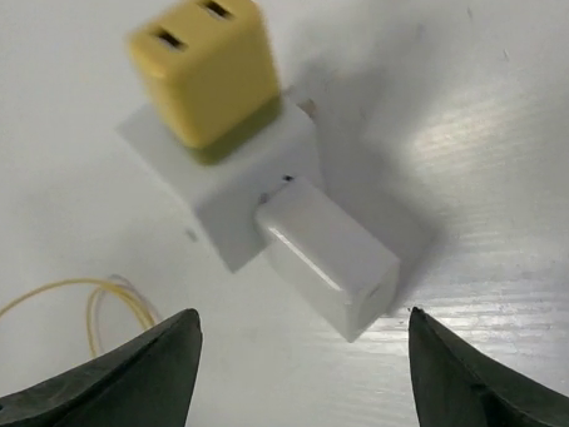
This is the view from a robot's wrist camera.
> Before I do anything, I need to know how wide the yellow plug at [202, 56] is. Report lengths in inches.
About 1.6 inches across.
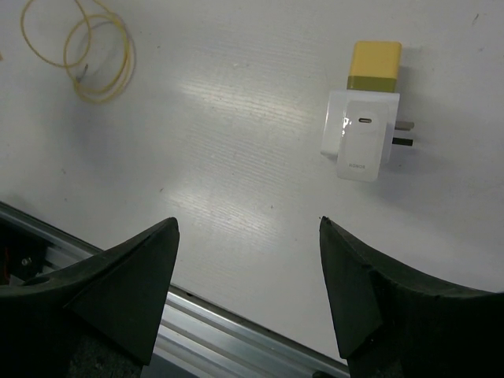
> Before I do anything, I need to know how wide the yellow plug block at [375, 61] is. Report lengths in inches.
About 1.6 inches across.
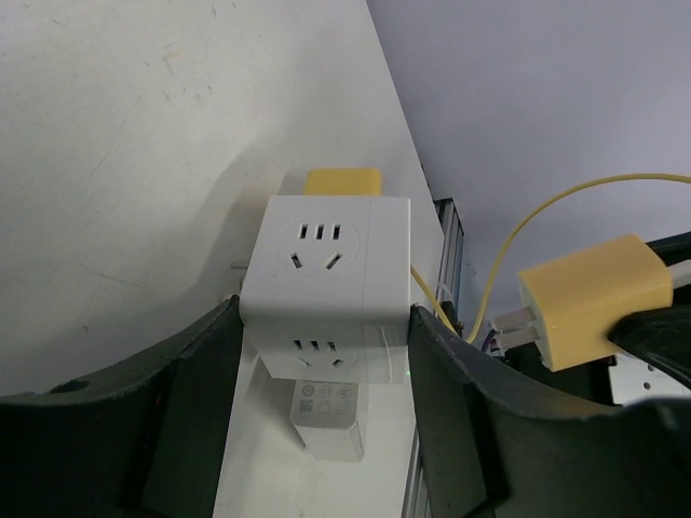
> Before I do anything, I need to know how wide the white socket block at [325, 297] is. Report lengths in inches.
About 2.2 inches across.
